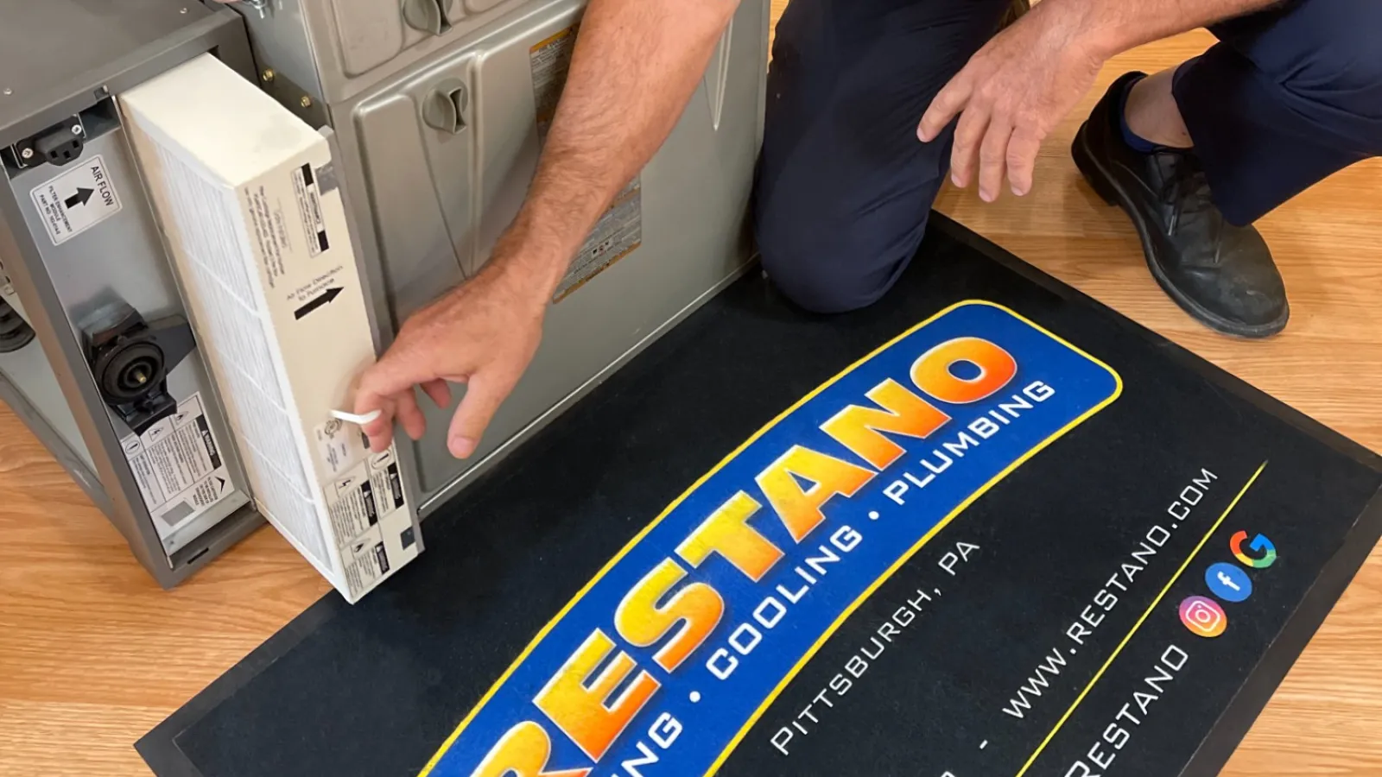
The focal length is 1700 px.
### How far back from the lens is the pleated air filter? Reply in plain English.
Seen from the camera, the pleated air filter lies at a depth of 1.56 meters.

